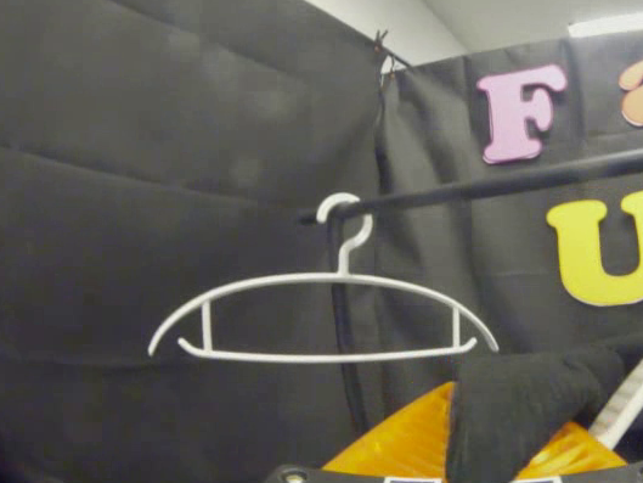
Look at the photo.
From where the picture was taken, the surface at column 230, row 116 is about 91.0 cm away.
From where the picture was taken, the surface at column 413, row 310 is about 106.1 cm away.
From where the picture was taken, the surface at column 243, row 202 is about 90.5 cm away.
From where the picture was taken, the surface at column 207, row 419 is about 78.9 cm away.
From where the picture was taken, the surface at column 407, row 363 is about 102.7 cm away.
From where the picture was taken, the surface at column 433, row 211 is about 109.3 cm away.
